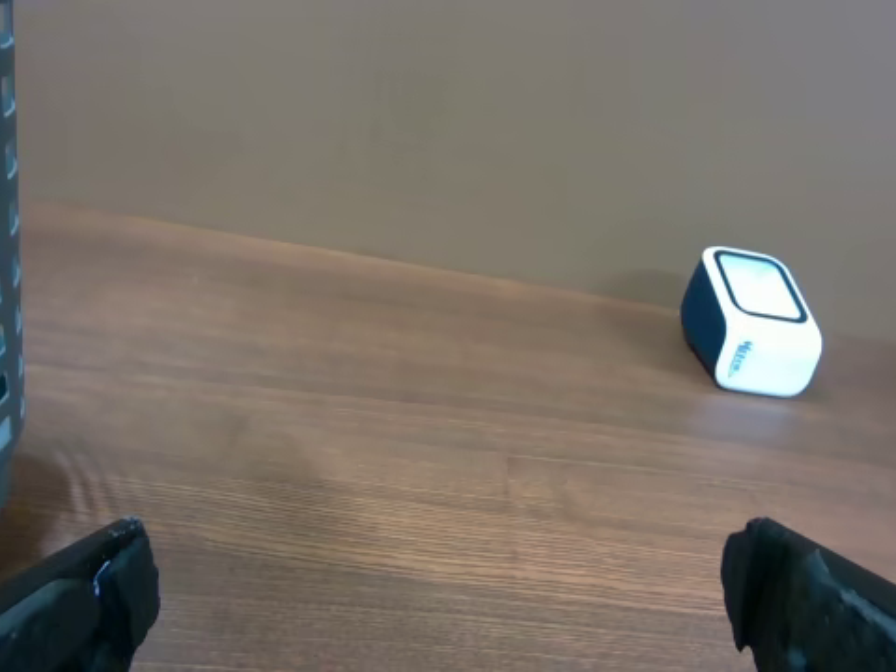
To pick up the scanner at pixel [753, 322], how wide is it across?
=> 12.0 centimetres
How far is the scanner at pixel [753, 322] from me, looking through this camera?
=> 50.3 centimetres
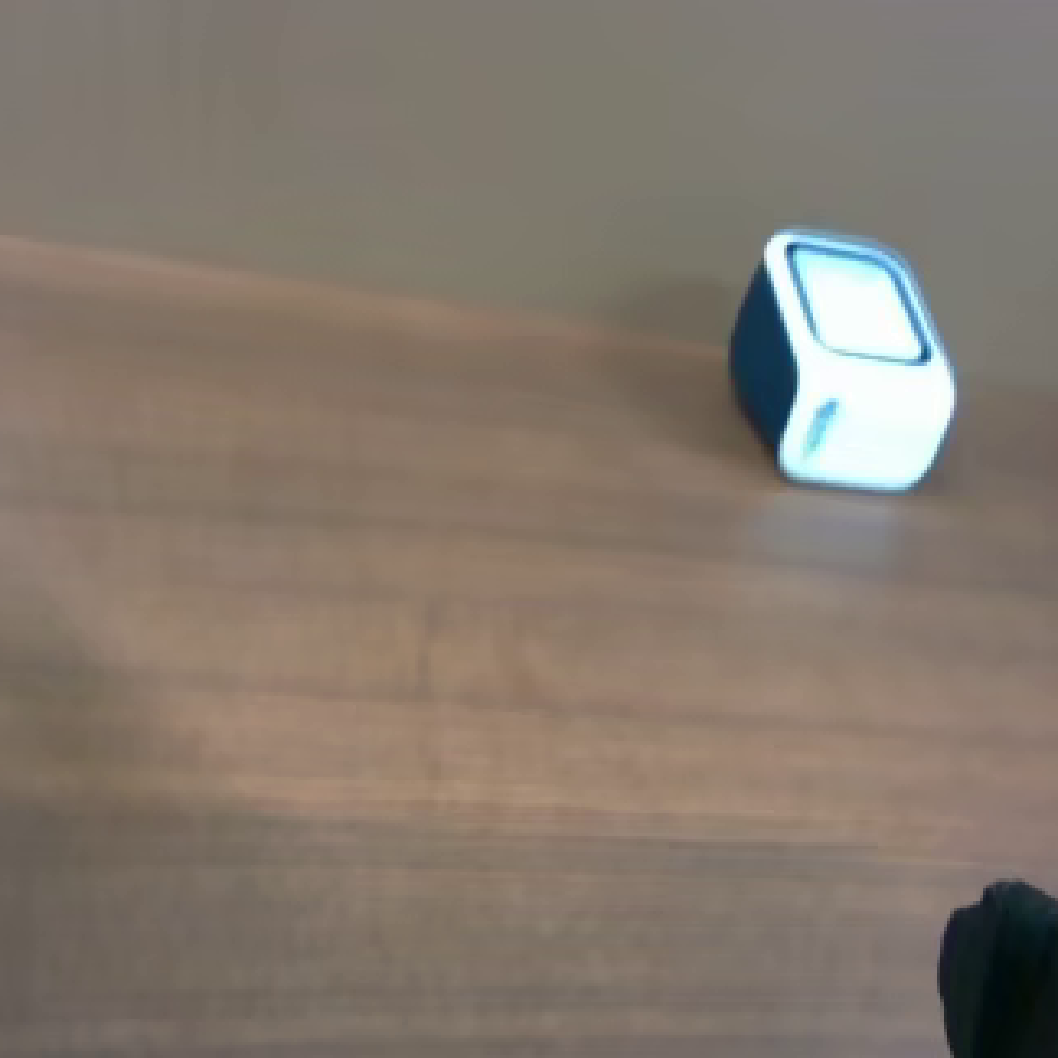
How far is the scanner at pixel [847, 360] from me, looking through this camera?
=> 52.4 centimetres
